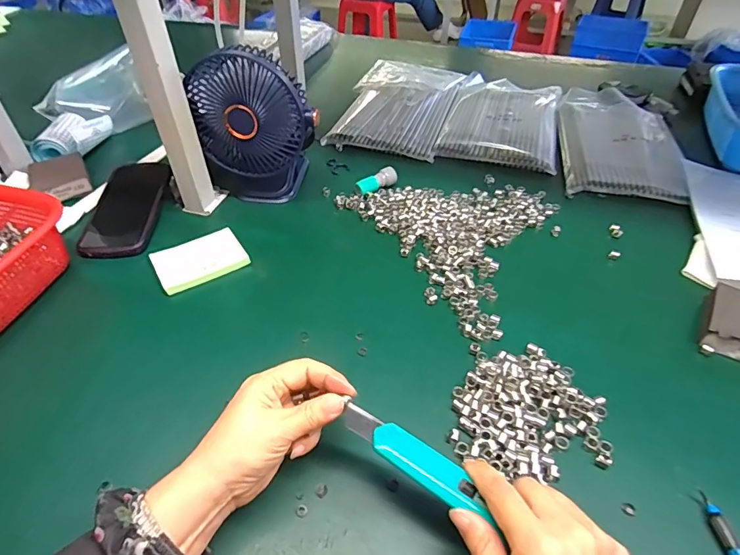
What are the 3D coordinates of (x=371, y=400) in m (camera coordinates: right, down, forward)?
(0.001, 0.109, 0.398)

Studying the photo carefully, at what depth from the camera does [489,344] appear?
439 millimetres

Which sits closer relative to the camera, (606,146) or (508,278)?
(508,278)

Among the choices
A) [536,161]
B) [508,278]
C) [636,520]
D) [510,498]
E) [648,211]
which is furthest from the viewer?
[536,161]

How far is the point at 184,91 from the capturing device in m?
0.513

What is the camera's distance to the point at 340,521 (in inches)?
12.65

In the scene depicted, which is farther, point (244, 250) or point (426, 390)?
point (244, 250)

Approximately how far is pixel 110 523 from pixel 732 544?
400 millimetres

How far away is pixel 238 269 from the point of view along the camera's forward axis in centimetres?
51.7

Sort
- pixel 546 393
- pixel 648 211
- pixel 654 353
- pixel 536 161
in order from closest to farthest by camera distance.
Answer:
pixel 546 393 < pixel 654 353 < pixel 648 211 < pixel 536 161

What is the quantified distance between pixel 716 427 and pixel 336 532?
32.4 centimetres

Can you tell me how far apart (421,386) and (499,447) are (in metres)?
0.085

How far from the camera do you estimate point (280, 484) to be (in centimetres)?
33.9

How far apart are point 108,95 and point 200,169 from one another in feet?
1.190

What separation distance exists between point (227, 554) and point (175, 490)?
7.2 cm

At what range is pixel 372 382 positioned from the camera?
1.350 feet

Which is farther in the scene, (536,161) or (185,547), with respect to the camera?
(536,161)

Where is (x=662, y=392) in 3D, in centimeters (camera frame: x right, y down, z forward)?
(26.3, 10.4, 40.3)

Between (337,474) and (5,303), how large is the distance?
14.49 inches

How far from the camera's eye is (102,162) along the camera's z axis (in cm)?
75.4

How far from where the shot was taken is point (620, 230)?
0.565m

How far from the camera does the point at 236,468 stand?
0.282m

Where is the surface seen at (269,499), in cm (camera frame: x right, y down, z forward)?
(-7.5, 16.4, 33.2)
